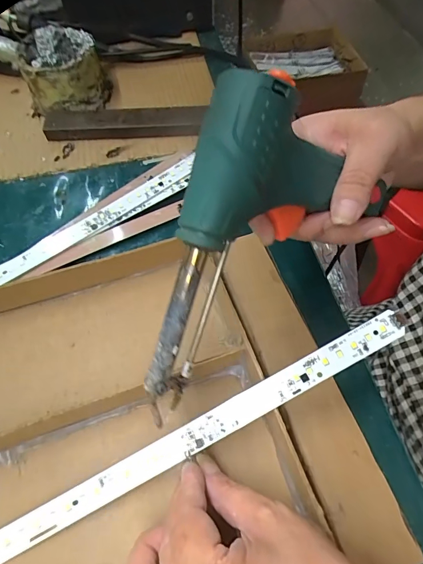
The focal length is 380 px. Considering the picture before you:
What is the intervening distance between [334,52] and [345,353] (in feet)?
4.421

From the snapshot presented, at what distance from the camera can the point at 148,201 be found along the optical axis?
0.356m

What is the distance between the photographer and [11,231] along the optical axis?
0.352 metres

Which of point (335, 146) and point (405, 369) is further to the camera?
point (405, 369)

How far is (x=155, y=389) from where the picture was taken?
203 mm

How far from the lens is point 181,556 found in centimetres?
16.6

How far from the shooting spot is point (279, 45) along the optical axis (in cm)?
120.7

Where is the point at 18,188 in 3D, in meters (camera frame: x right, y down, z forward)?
(-0.194, -0.094, 0.379)

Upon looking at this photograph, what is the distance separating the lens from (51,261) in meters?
0.328

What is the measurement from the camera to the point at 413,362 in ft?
0.883

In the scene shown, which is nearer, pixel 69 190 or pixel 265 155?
pixel 265 155

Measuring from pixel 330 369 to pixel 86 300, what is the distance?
198 millimetres

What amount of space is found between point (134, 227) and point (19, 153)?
0.533 ft

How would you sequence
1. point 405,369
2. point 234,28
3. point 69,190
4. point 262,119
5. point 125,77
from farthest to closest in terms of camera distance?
point 234,28 > point 125,77 > point 69,190 > point 405,369 > point 262,119

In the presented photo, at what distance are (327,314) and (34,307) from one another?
238 mm

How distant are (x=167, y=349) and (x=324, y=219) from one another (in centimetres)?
12.4

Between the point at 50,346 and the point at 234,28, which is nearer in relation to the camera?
the point at 50,346

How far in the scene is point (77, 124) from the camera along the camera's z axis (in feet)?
1.304

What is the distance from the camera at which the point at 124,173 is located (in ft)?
1.263

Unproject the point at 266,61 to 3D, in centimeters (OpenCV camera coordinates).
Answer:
(17.8, -71.1, 121.8)

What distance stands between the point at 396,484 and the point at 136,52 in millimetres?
509

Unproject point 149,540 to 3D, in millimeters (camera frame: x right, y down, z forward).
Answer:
(-34, 141, 206)

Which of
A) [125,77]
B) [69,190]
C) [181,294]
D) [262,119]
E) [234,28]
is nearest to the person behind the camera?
[262,119]
